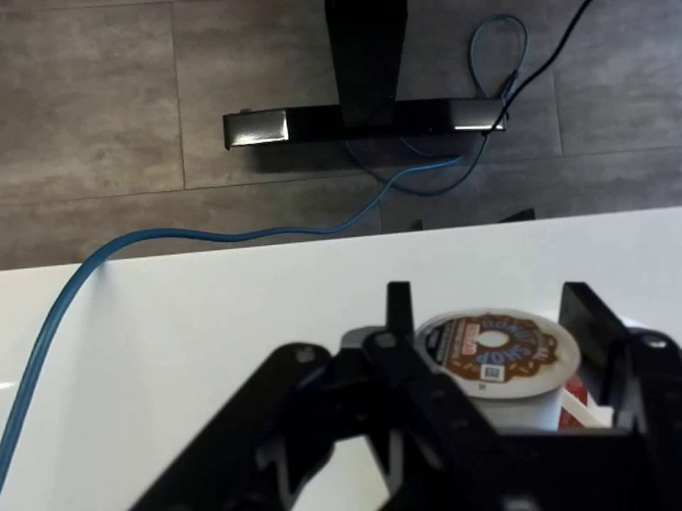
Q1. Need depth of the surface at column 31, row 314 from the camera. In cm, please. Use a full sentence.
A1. In this image, the depth of the surface at column 31, row 314 is roughly 40.1 centimeters.

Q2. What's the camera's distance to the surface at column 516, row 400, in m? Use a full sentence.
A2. Looking through the camera, the surface at column 516, row 400 is about 0.138 meters away.

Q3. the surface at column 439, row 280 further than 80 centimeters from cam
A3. no

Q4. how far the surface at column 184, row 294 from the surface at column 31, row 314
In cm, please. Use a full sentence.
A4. The Euclidean distance from the surface at column 184, row 294 to the surface at column 31, row 314 measures 10.9 centimeters.

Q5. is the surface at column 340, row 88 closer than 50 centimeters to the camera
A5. no

